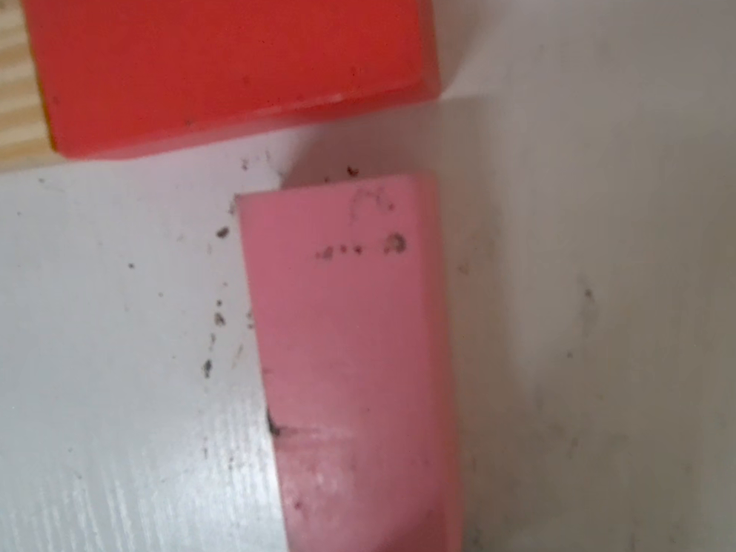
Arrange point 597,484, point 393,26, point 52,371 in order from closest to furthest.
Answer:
point 393,26 → point 597,484 → point 52,371

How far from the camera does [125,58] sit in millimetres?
82

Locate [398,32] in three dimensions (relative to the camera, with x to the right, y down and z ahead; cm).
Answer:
(0.4, -3.1, 7.0)

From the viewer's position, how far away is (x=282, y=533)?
10.8cm

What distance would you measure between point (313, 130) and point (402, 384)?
0.151 ft

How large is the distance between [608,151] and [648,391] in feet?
0.13

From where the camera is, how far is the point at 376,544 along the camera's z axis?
80 mm

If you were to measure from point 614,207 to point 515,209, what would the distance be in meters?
0.02

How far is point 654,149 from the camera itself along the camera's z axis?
3.13 inches

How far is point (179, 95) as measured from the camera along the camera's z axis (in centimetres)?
8.1

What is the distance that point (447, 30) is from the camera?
84 mm

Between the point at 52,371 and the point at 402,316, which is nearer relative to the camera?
the point at 402,316

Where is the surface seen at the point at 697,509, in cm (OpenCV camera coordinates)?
(6.0, 4.0, 8.8)

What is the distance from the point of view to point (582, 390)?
89 millimetres

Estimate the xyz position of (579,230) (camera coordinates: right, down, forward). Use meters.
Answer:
(0.036, -0.007, 0.084)

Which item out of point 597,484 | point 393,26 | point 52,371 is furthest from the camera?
point 52,371

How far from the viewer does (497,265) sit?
0.290ft

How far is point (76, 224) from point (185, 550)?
0.07 m

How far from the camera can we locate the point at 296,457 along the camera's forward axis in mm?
81

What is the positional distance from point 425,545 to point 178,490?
6.3 centimetres

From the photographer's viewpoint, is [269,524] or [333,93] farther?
[269,524]

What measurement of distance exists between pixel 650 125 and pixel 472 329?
42mm
